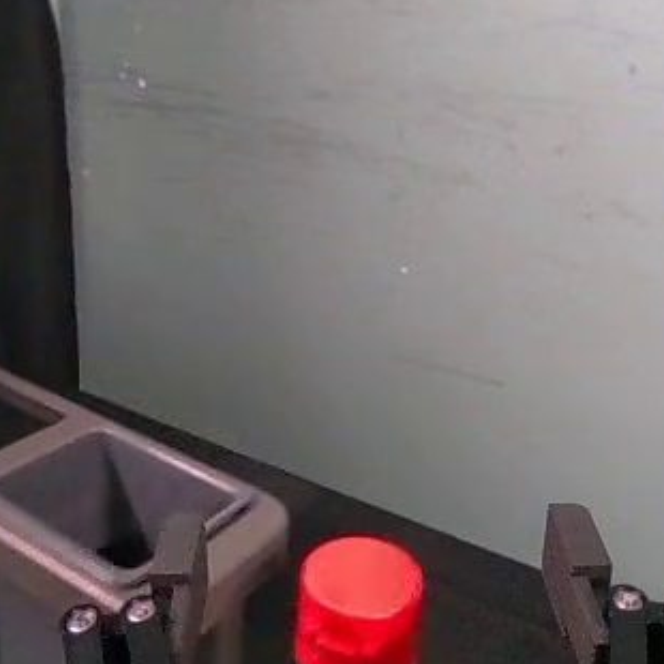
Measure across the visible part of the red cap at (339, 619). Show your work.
Real size ≈ 3.0 cm
Opposite edges: (294, 616), (422, 625)
Size in pixels = √((422 − 294)² + (625 − 616)²) = 128 px
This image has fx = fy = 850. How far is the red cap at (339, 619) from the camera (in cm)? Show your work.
Depth = focal length × real size / size in pixels = 850 × 3.0 / 128 = 19.9 cm
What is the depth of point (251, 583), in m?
0.221
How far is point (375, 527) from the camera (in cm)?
49.3
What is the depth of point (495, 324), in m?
0.766
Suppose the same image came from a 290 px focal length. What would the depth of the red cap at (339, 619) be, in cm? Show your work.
Depth = focal length × real size / size in pixels = 290 × 3.0 / 128 = 6.8 cm
